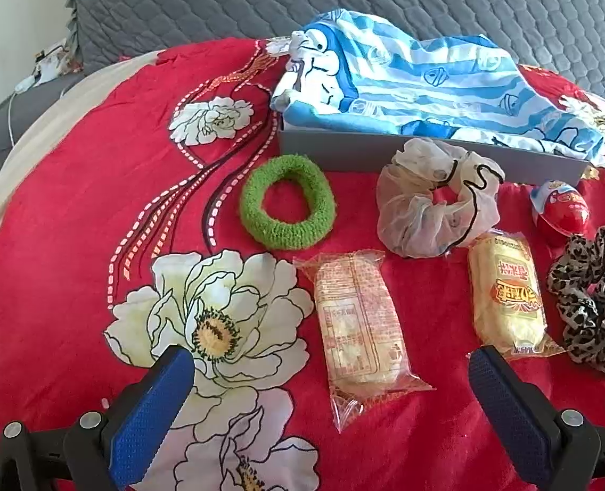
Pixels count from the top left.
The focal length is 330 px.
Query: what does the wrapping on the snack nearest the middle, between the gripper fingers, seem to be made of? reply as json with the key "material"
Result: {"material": "clear plastic"}
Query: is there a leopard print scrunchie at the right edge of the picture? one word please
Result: yes
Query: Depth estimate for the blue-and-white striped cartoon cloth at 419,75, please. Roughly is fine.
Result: approx. 38 cm
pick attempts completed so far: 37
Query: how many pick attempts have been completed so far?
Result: 37 pick attempts have been completed so far.
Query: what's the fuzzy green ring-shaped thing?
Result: a green hair tie
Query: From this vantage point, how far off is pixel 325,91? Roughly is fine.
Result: approx. 35 cm
